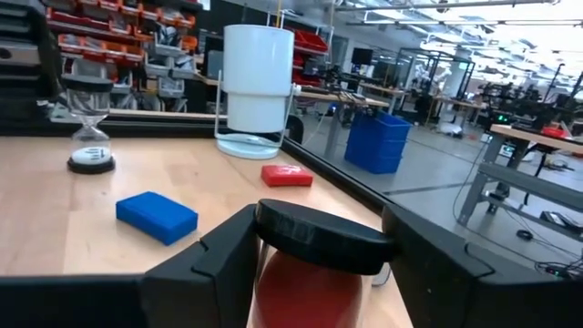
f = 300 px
**Question:** How far does the black round cap at 318,239 lie from the point of view of this shot? I need it in metres. Just the number.
**Answer:** 0.079

**Question:** I need the depth offset of the point at 204,220 relative to the point at 373,248, please. I need it in metres. Just the number.
**Answer:** 0.200

**Question:** In the actual world, the point at 188,203 is how far from the black round cap at 318,239? I need it in metres. Just the number.
**Answer:** 0.251

**Question:** Find which of the point at 160,141 and the point at 469,65 lies farther from the camera.
**Answer:** point at 469,65

**Question:** i need the depth for the point at 34,134
I need it in metres. Just the number.
**Answer:** 0.388

**Question:** Can you tell how far the point at 188,203 is from the camera? I need it in metres. Just the number.
**Answer:** 0.301

**Question:** Could you estimate how far the point at 461,293 is from the camera? I need it in metres. Just the number.
**Answer:** 0.063

**Question:** For the log: distance between the point at 204,220 and the point at 34,134? I need it in metres. Just the number.
**Answer:** 0.298

